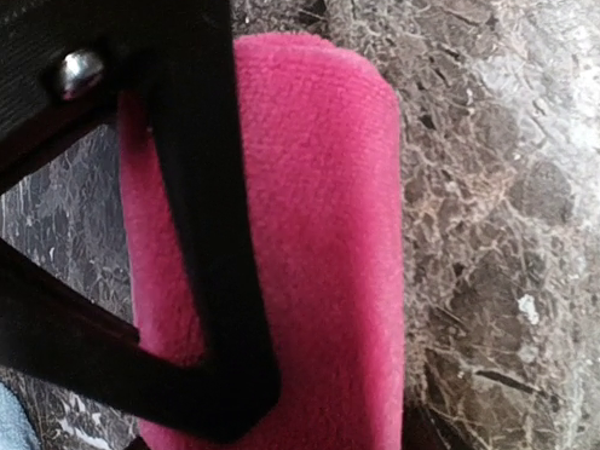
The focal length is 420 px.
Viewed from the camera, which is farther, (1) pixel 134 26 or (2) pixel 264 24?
(2) pixel 264 24

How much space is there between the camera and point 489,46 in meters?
0.10

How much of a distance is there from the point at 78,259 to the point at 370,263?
0.436ft

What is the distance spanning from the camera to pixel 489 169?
3.82 inches

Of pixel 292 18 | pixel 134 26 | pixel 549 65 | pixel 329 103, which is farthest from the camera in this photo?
pixel 292 18

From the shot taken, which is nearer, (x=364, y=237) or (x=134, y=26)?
(x=134, y=26)

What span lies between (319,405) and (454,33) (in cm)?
9.7

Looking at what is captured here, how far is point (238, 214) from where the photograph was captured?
0.197 ft

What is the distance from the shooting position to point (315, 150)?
6.9cm

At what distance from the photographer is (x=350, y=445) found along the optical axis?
6.9 centimetres

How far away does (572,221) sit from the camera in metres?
0.09

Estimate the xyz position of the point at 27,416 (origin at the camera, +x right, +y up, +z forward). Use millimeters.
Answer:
(-149, -107, 178)

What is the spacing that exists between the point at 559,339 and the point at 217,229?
0.292ft

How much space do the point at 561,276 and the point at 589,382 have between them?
0.03 m

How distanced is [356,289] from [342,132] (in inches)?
1.06

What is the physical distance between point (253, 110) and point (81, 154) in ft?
0.39

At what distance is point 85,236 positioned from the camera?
6.00 inches

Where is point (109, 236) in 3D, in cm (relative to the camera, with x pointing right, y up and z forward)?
(-7.2, -0.5, 14.7)

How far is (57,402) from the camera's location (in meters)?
0.16

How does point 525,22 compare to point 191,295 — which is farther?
point 525,22

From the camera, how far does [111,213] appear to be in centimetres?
14.6

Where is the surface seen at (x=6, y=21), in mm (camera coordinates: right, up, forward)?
(-31, 22, 33)

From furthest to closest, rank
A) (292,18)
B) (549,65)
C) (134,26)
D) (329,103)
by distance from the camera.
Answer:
(292,18) → (549,65) → (329,103) → (134,26)
